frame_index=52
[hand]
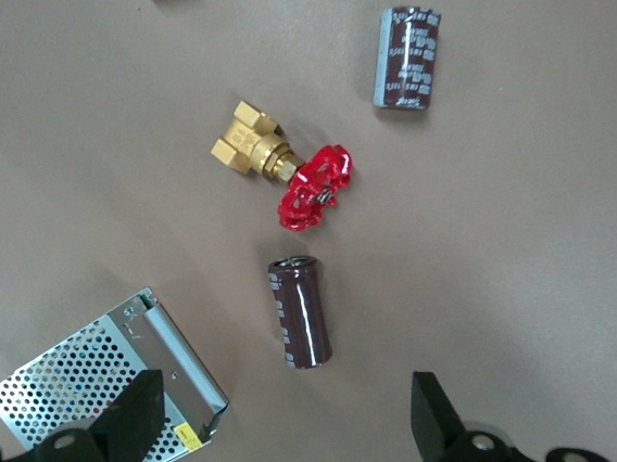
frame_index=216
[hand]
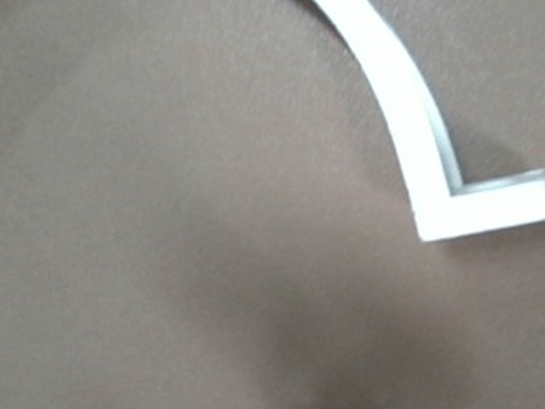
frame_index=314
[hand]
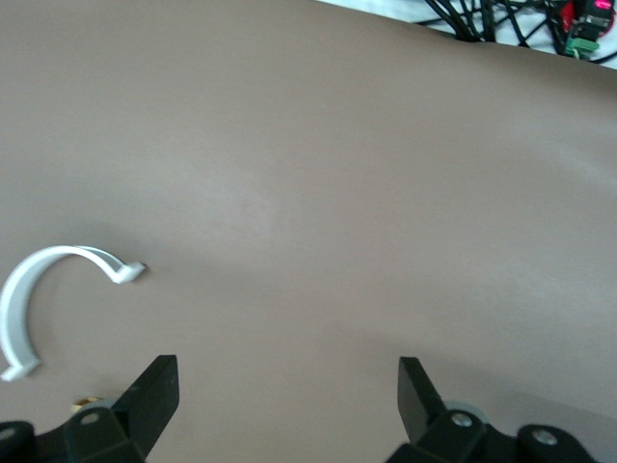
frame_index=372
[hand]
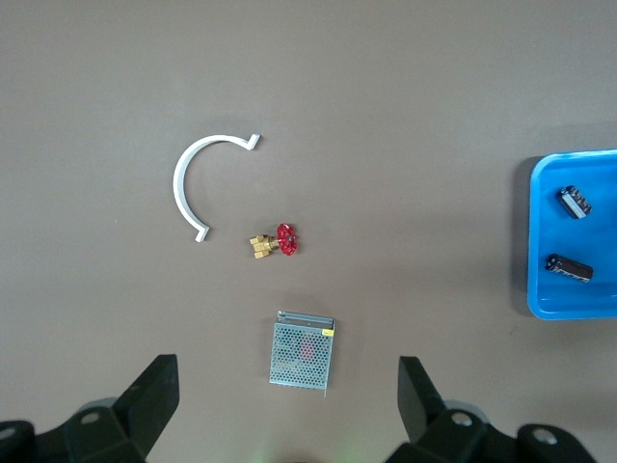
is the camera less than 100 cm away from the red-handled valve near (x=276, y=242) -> Yes
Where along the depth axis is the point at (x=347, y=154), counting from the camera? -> 60.2 cm
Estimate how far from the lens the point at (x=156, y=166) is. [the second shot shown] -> 16.6 cm
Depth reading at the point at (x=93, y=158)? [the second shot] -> 17.0 cm
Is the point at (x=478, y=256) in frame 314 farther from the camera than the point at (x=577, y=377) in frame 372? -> No
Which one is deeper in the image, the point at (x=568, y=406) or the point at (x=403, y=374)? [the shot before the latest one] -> The point at (x=568, y=406)
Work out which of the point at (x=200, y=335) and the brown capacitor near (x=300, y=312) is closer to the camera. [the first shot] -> The brown capacitor near (x=300, y=312)
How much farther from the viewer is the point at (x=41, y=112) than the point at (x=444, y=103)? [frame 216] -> 2.4 cm
